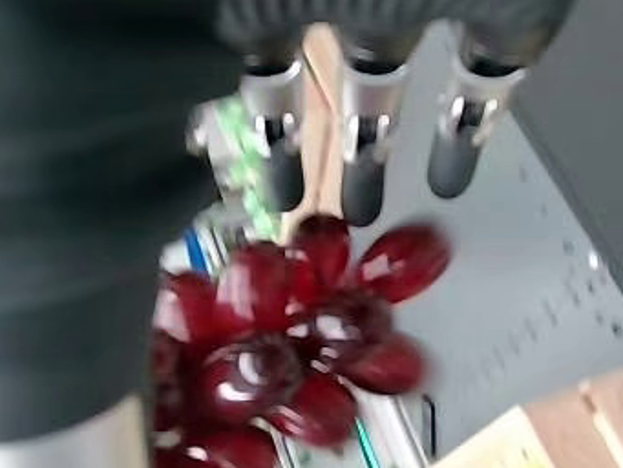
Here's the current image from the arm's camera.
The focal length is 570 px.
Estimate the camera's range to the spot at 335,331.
The spot at 335,331 sits about 14.6 centimeters away.

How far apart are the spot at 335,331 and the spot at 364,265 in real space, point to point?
I'd say 2.6 centimeters.

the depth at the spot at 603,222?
It's about 43.5 centimeters away.

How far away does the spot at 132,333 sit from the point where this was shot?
I'd estimate 6.3 centimeters.

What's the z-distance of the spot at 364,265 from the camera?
16.5 centimeters from the camera.

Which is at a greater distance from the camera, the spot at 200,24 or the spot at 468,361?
The more distant is the spot at 468,361.

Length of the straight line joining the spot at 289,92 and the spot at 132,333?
I'd say 10.4 centimeters.

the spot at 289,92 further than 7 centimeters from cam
Yes

